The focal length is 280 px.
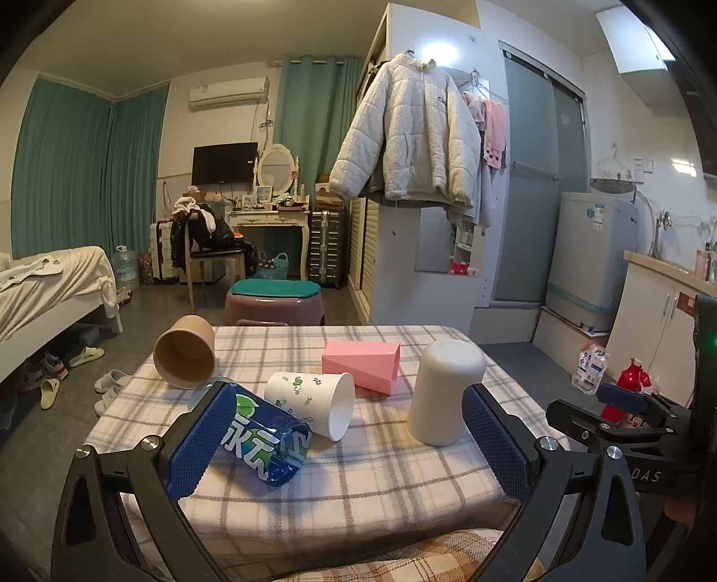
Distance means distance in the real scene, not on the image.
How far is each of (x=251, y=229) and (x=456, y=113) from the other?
82.24 inches

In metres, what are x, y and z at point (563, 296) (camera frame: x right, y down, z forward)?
(1.356, -0.064, 1.353)

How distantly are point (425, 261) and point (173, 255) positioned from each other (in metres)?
1.76

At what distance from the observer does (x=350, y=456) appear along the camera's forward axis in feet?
0.82

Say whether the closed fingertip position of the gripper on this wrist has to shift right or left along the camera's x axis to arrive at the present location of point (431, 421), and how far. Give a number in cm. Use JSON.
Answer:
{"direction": "right", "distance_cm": 8.6}

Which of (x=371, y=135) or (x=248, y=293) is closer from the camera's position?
(x=248, y=293)

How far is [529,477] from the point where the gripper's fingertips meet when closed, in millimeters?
93

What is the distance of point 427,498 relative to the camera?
197 millimetres

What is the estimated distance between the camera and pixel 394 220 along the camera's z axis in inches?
50.38

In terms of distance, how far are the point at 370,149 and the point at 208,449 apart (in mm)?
1145

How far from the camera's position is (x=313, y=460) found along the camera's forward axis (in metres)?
0.24

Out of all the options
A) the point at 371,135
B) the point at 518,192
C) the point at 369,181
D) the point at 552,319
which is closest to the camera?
the point at 371,135

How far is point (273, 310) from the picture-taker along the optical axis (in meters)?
0.83

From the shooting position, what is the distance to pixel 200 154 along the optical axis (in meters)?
2.32

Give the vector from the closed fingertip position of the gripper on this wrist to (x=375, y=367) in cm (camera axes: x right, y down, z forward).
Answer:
(3.4, 4.1, 20.3)

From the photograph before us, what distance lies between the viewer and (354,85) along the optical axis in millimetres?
2202

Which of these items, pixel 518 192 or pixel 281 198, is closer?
pixel 518 192

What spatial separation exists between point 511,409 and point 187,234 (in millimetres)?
1955

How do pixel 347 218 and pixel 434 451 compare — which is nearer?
pixel 434 451

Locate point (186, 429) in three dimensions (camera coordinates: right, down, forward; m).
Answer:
(-0.054, 0.041, 0.073)

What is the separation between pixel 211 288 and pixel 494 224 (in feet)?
7.86

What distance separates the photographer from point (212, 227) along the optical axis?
5.578 ft

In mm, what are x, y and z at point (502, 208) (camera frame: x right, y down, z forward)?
(886, -566, 1338)

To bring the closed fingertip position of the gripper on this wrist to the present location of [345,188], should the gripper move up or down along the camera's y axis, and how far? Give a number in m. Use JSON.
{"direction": "up", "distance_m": 0.484}

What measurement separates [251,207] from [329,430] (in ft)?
8.31

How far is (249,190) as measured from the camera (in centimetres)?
254.7

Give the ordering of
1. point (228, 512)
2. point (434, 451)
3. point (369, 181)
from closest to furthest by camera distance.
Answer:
point (228, 512) < point (434, 451) < point (369, 181)
